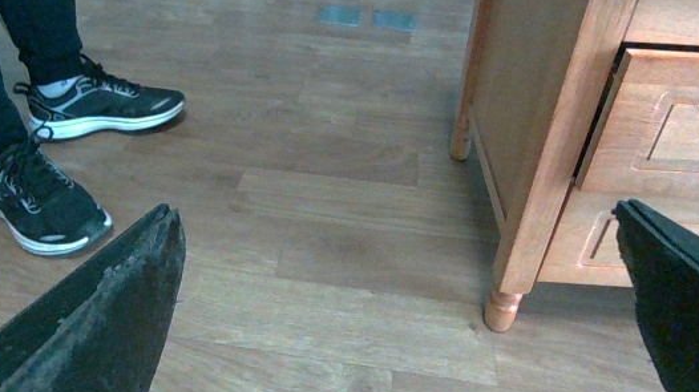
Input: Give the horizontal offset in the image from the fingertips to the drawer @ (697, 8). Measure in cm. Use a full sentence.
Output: The left/right displacement of the drawer @ (697, 8) relative to the tool tip is 26.9 centimetres to the right.
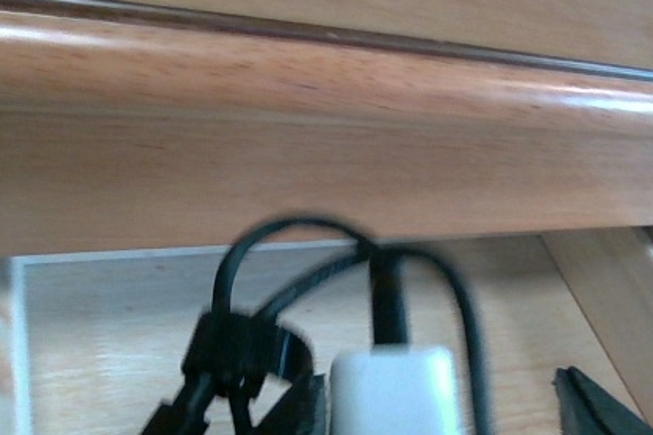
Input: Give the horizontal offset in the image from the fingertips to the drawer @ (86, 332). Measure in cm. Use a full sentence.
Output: The left/right displacement of the drawer @ (86, 332) relative to the tool tip is 14.3 centimetres to the left.
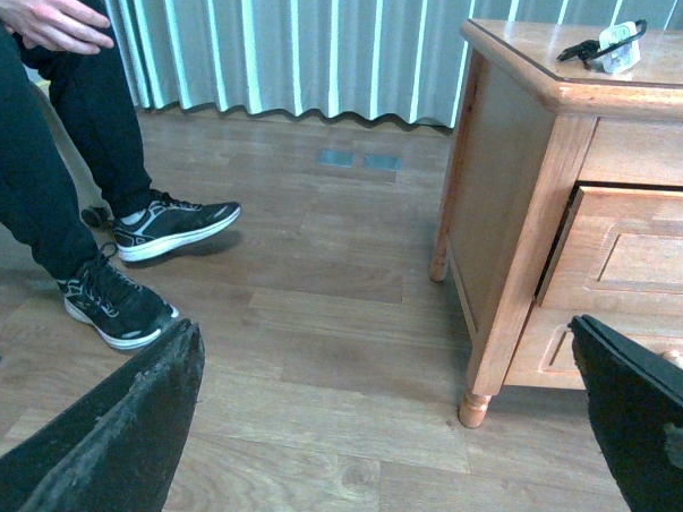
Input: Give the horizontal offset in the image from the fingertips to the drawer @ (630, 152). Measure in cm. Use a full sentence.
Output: The left/right displacement of the drawer @ (630, 152) relative to the tool tip is 26.0 centimetres to the right.
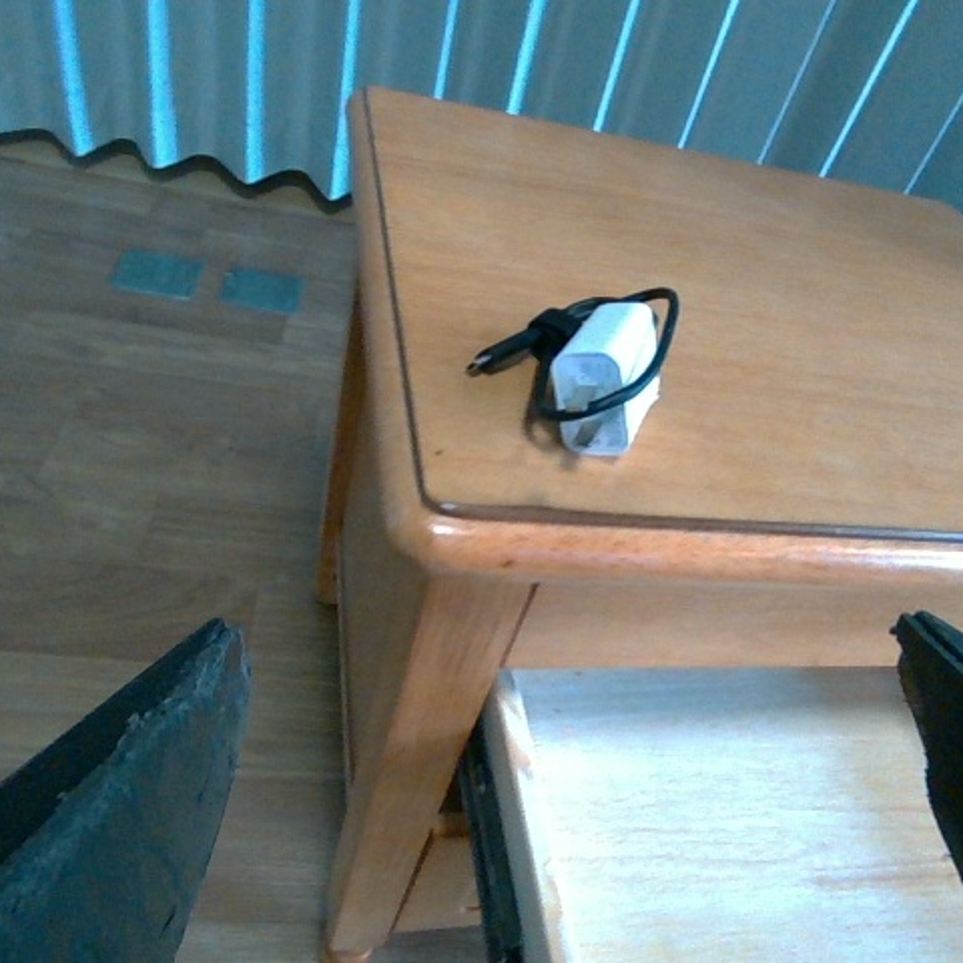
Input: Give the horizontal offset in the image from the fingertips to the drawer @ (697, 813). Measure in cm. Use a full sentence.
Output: The left/right displacement of the drawer @ (697, 813) relative to the tool tip is 10.0 centimetres to the right.
